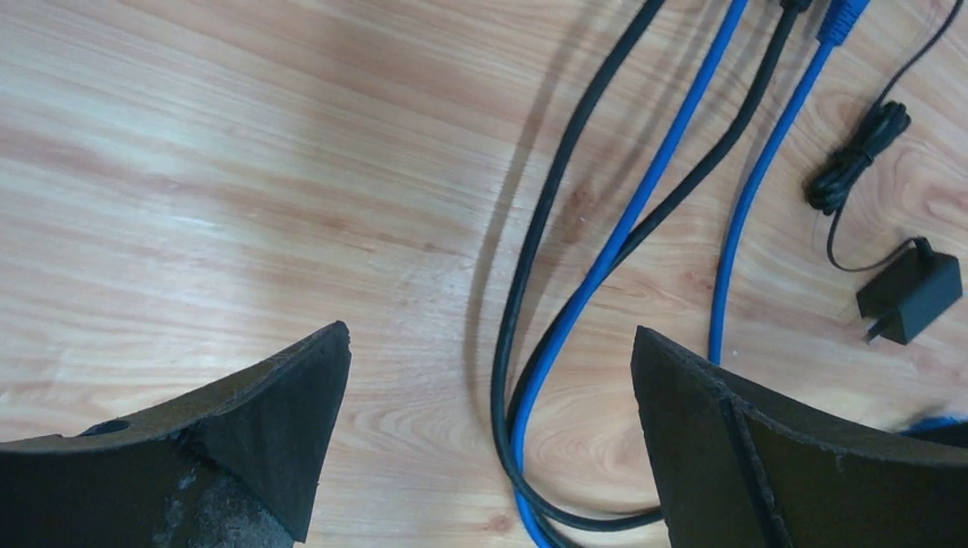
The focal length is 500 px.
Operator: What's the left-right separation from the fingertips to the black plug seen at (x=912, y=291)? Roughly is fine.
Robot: Roughly 0.24 m right for the black plug seen at (x=912, y=291).
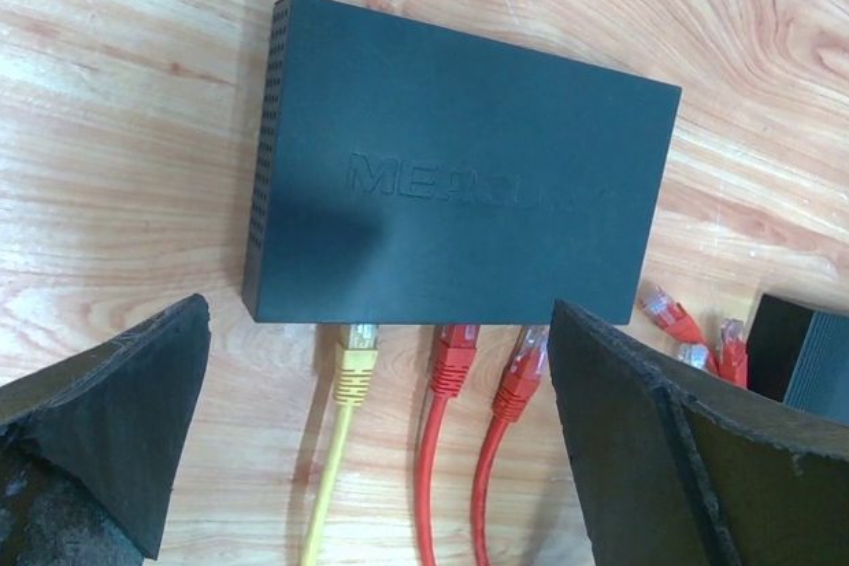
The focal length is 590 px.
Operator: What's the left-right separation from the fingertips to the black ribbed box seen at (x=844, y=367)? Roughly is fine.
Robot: Roughly 0.25 m right for the black ribbed box seen at (x=844, y=367).
